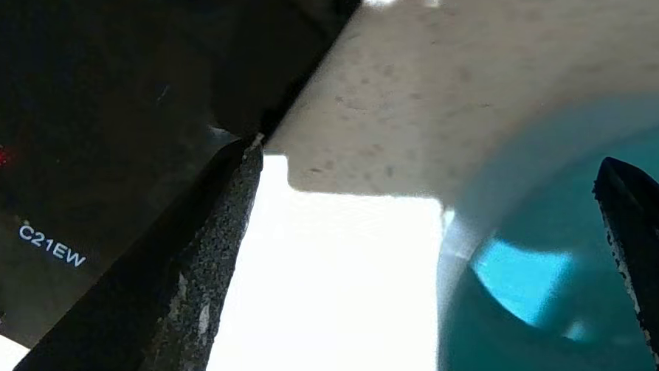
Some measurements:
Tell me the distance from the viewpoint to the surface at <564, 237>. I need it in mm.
I'd say 147 mm.
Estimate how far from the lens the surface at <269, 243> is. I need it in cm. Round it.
16 cm.
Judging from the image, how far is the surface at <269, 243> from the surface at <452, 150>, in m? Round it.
0.07 m or so.
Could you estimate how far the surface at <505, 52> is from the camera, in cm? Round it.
It's about 13 cm away.
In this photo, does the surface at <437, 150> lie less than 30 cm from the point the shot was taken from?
Yes.
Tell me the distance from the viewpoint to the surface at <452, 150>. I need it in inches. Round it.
It's 6 in away.
